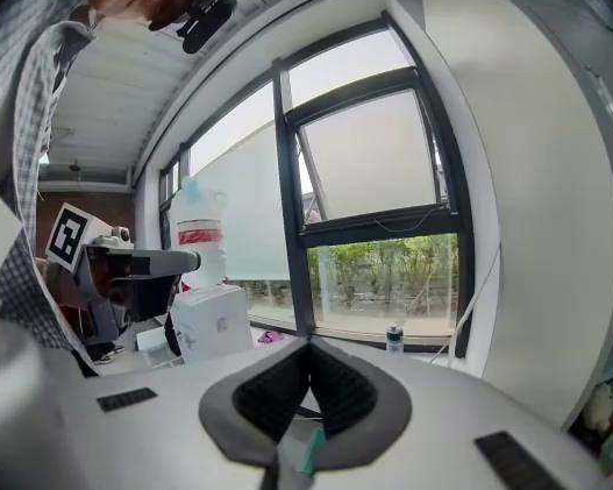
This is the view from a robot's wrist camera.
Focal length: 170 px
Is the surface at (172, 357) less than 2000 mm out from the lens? Yep.
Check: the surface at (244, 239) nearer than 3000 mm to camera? Yep.
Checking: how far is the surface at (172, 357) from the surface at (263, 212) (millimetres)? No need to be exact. 1335 mm.
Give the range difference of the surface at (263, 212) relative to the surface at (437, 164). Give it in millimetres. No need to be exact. 517 mm.
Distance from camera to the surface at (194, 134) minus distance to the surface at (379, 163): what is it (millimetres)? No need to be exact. 918 mm.
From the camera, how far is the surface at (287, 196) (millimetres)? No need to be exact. 1049 mm.
